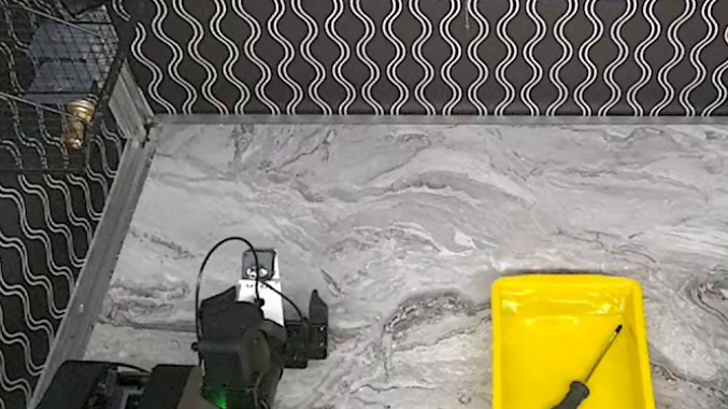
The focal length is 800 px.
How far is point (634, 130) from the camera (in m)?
1.22
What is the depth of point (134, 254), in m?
1.08
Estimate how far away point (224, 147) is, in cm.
119.9
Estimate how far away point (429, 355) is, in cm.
98.5
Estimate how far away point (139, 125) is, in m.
1.24
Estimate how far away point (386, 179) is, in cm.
115.8
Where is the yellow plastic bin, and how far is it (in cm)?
(573, 396), 93.1 cm
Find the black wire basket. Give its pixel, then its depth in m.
(20, 70), 0.953 m
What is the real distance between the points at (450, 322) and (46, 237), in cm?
52.7
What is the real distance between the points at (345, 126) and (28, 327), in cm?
50.4
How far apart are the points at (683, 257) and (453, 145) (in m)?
0.37
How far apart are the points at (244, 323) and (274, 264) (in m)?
0.11
